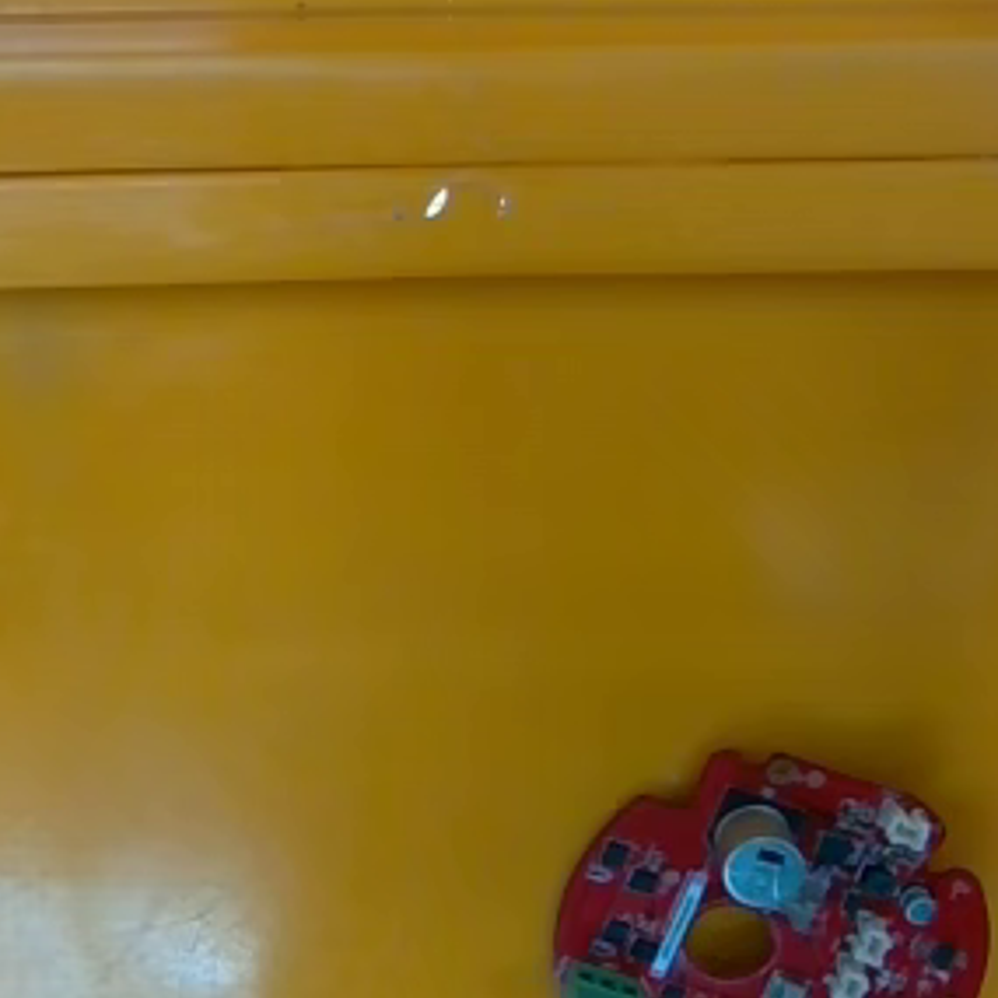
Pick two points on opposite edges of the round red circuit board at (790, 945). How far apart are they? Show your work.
Real span ~ 9.2 cm
Endpoints: (569, 886), (975, 994)
Apparent span = sqrt((975 - 569)**2 + (994 - 886)**2) = 420 px
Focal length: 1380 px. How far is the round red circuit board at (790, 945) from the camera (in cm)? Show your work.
Distance from the camera = focal length * real span / apparent span = 1380 * 9.2 / 420 = 30.2 cm
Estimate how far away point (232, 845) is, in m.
0.297
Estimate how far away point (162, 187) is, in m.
0.184
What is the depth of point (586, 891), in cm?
29.8
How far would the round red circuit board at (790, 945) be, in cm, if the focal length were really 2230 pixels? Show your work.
Distance from the camera = focal length * real span / apparent span = 2230 * 9.2 / 420 = 48.8 cm
